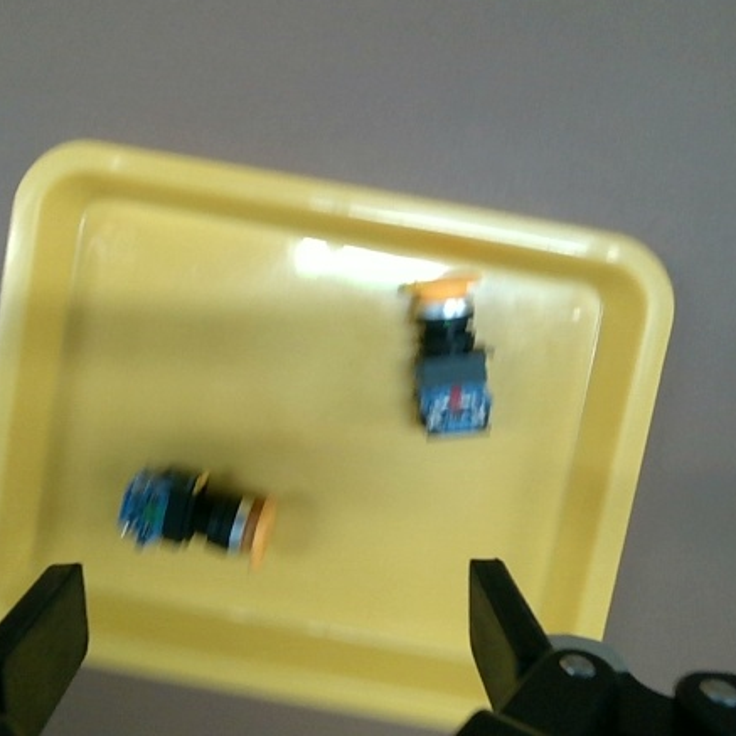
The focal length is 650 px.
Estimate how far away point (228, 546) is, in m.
0.335
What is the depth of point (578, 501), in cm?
34.7
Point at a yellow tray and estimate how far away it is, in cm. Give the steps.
Position in the image: (206, 315)
Endpoints: (263, 694), (356, 187)
Size in the image = sqrt((356 - 263)^2 + (694 - 187)^2) = 515 px
Actual size: about 26.5 cm
Depth = focal length * actual size / size in the image = 650 * 26.5 / 515 = 33.4 cm
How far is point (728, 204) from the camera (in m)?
0.340
